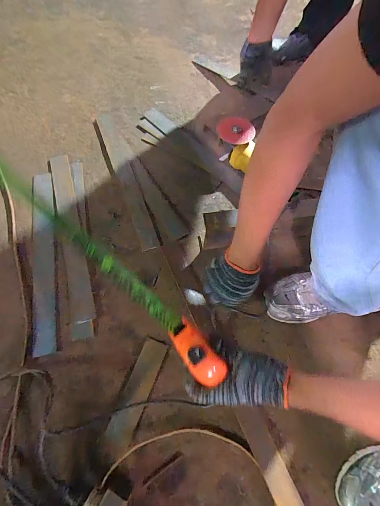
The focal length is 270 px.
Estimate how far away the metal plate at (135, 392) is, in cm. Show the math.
Opposite edges: (158, 341), (113, 446)
Actual size ≈ 22.3 cm
Size in pixels = √((158 - 113)² + (446 - 341)²) = 114 px
Distance from the camera = focal length × actual size / size in pixels = 270 × 22.3 / 114 = 52.8 cm
